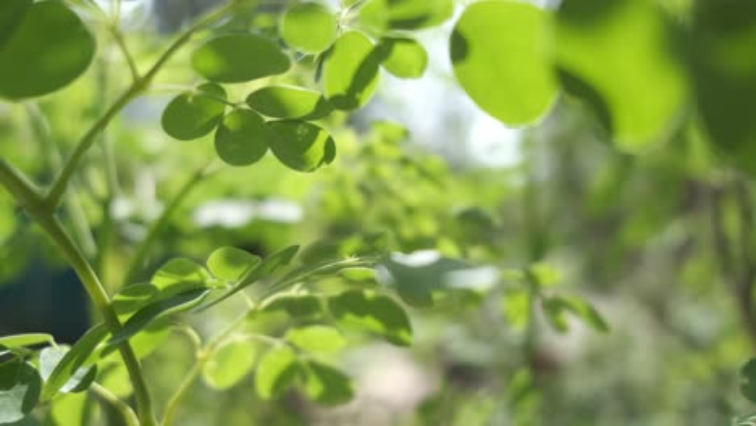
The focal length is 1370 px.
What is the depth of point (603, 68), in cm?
17.7
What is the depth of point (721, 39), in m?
0.172
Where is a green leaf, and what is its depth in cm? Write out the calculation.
Location: (430, 276)
Opposite edges: (378, 275), (496, 278)
Size in the image = √((496 − 378)² + (278 − 275)²) = 118 px
Actual size ≈ 1.9 cm
Depth = focal length × actual size ÷ size in the image = 1370 × 1.9 ÷ 118 = 22.1 cm
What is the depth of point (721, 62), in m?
0.172
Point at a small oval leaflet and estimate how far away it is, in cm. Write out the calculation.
Location: (239, 58)
Opposite edges: (193, 60), (288, 57)
Size in the image = √((288 − 193)² + (60 − 57)²) = 95 px
Actual size ≈ 1.8 cm
Depth = focal length × actual size ÷ size in the image = 1370 × 1.8 ÷ 95 = 26.0 cm
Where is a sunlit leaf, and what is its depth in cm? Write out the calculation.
Location: (157, 313)
Opposite edges: (109, 341), (205, 289)
Size in the image = √((205 − 109)² + (341 − 289)²) = 109 px
Actual size ≈ 2.0 cm
Depth = focal length × actual size ÷ size in the image = 1370 × 2.0 ÷ 109 = 25.1 cm
